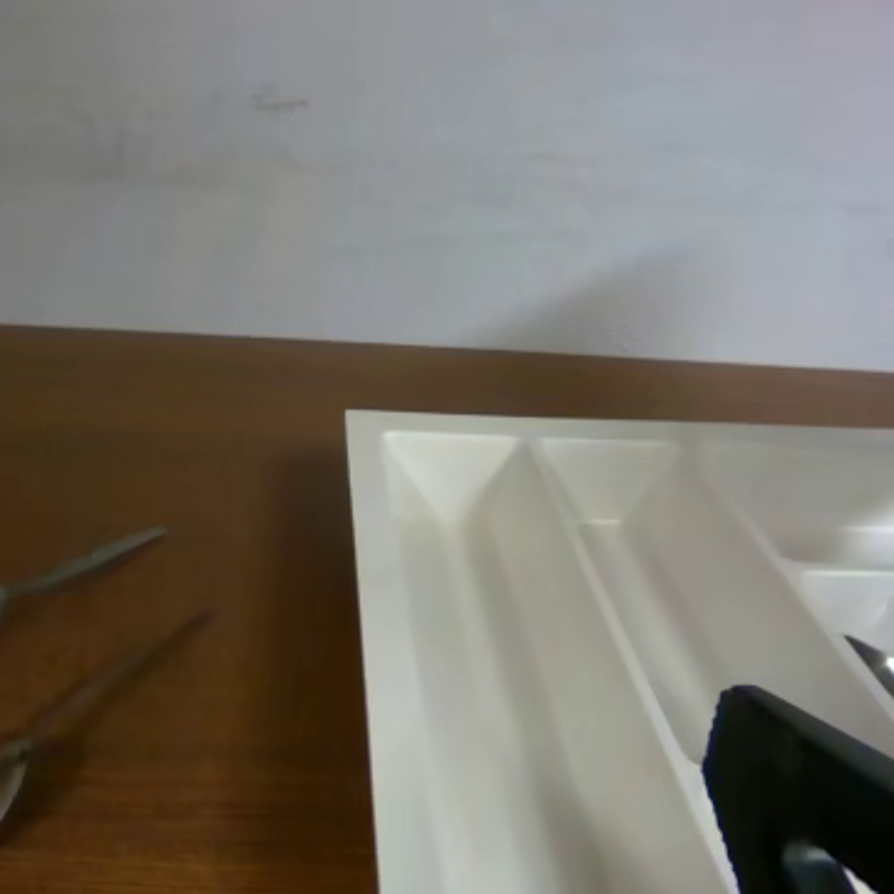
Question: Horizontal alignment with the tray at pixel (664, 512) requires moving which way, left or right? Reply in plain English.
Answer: To bring the tool in line with the tray at pixel (664, 512), nudge it right.

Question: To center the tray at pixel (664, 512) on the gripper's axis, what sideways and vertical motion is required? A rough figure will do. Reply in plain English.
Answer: To center the tray at pixel (664, 512) on the tool axis, the gripper moves 17cm right and 14cm down.

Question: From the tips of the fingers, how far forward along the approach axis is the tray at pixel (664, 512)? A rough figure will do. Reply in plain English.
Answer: In the gripper's forward direction, the gap from the tips to the tray at pixel (664, 512) measures 29cm.

